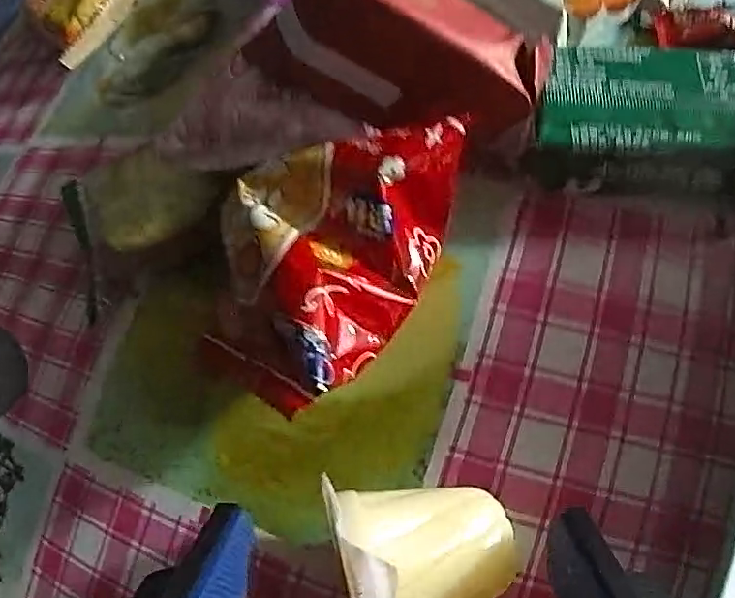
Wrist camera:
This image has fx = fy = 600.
Query: Give the depth of the spot at (556,455) relative to the camera.
Options: 48 cm | 21 cm | 32 cm | 14 cm
Result: 14 cm
Query: Say which is nearer to the lens: the spot at (171,472) or the spot at (425,36).
Options: the spot at (171,472) | the spot at (425,36)
Result: the spot at (425,36)
Query: In terms of distance to the camera, which is greater: the spot at (363,443) or the spot at (161,177)?
Options: the spot at (363,443) | the spot at (161,177)
Result: the spot at (161,177)
